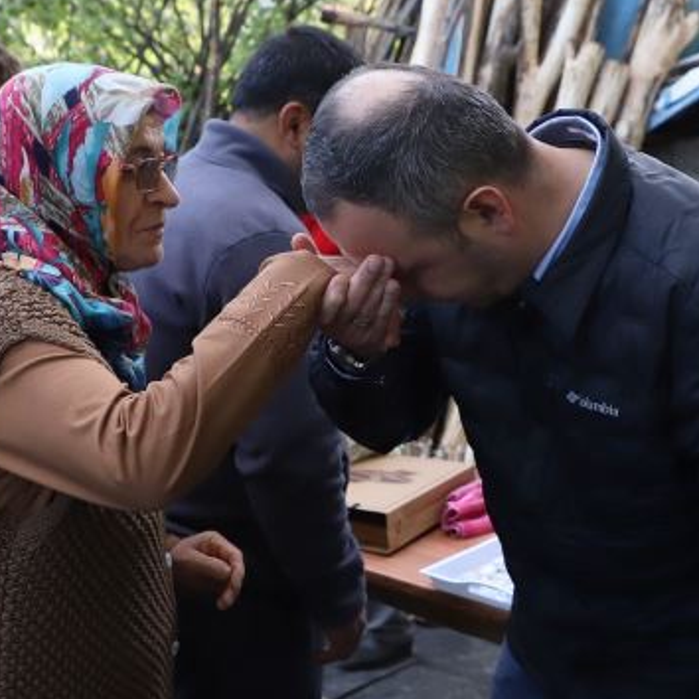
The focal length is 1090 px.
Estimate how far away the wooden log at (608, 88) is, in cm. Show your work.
Edges: (622, 61), (603, 119)
Real span ≈ 23.5 cm
Span in the image = sqrt((622 - 603)^2 + (119 - 61)^2) = 61 px
Distance from the camera = focal length * real span / span in the image = 1090 * 23.5 / 61 = 419.9 cm
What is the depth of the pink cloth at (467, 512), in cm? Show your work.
Edges: (466, 483), (480, 536)
Real span ≈ 12.7 cm
Span in the image = sqrt((480 - 466)^2 + (536 - 483)^2) = 55 px
Distance from the camera = focal length * real span / span in the image = 1090 * 12.7 / 55 = 251.7 cm
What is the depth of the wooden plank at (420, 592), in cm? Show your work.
Edges: (364, 568), (510, 613)
Real span ≈ 31.9 cm
Span in the image = sqrt((510 - 364)^2 + (613 - 568)^2) = 153 px
Distance from the camera = focal length * real span / span in the image = 1090 * 31.9 / 153 = 227.3 cm
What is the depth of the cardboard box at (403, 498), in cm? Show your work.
Edges: (349, 476), (474, 476)
Real span ≈ 29.0 cm
Span in the image = 474 - 349 = 125 px
Distance from the camera = focal length * real span / span in the image = 1090 * 29.0 / 125 = 252.9 cm
